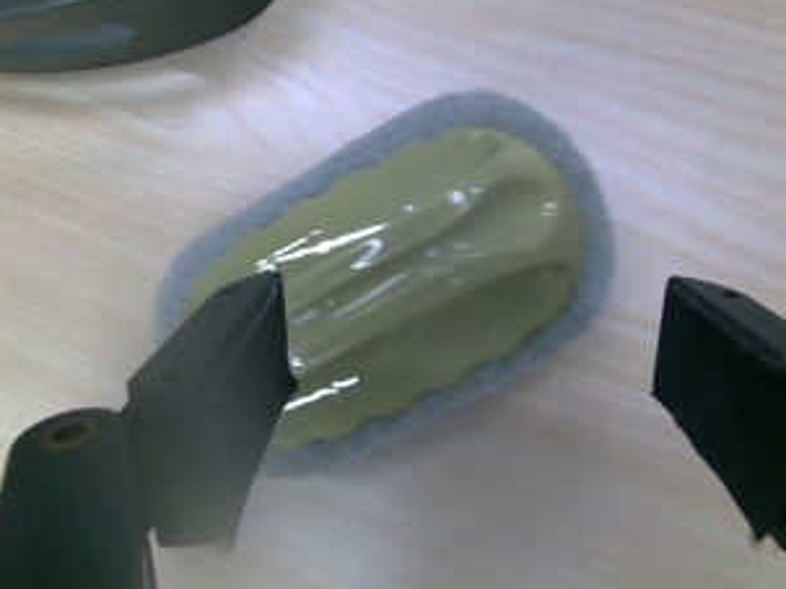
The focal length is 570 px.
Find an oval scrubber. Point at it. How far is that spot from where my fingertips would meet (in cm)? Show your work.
Where the fingertips would meet: pixel (466, 310), depth ≈ 11.2 cm
Oval scrubber: pixel (437, 240), depth ≈ 14.6 cm
Forward = object depth − fingertip depth = 14.6 − 11.2 = 3.4 cm
Right of the fingertips ≈ -0.5 cm
Down from the fingertips ≈ -1.6 cm
Straight-line distance = √(forward² + right² + down²) = √(3.4² + (-0.5)² + (-1.6)²) = 3.8 cm
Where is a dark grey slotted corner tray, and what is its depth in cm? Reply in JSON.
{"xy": [123, 22], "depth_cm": 16.1}
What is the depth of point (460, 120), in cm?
17.8
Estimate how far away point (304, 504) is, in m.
0.190
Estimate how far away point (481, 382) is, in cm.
18.1
